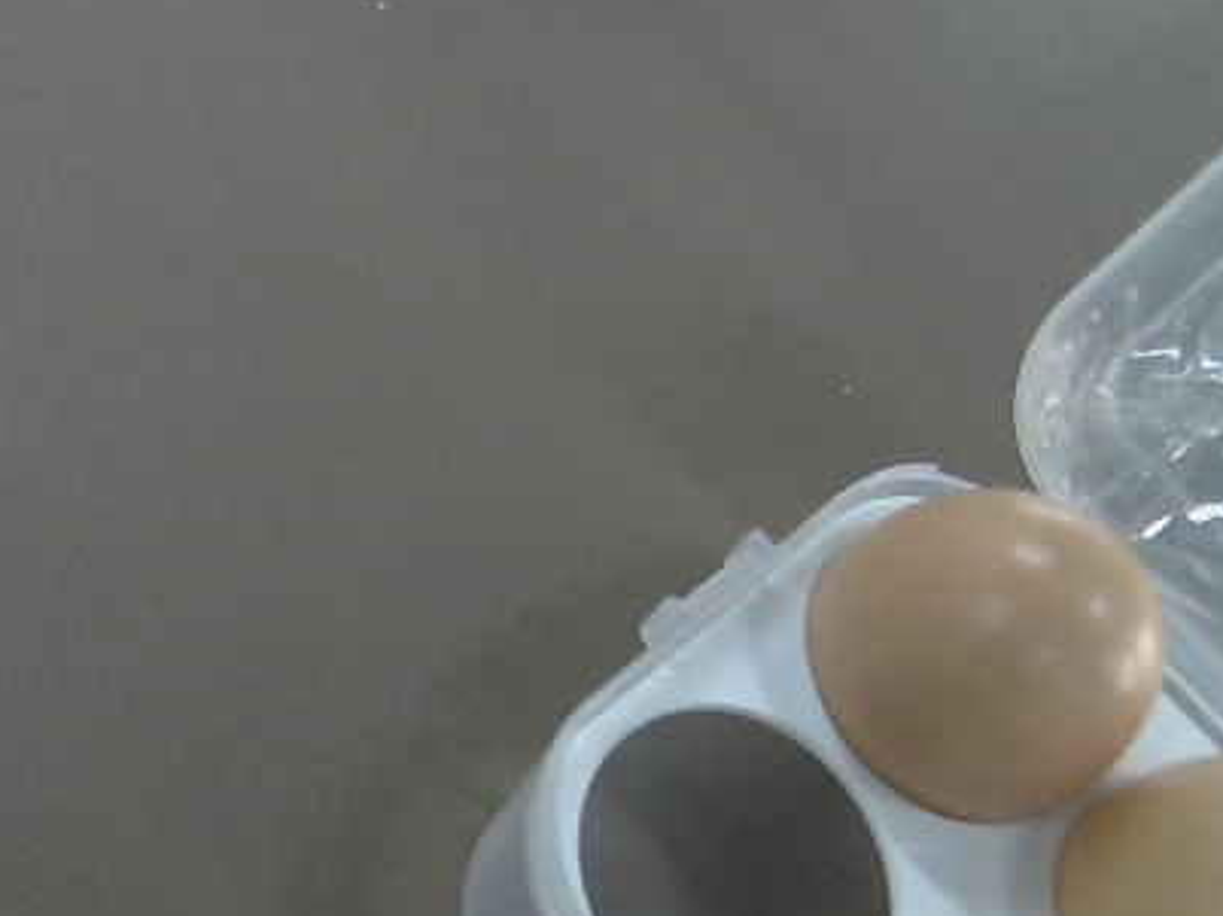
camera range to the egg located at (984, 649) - 17 cm
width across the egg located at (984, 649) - 4 cm
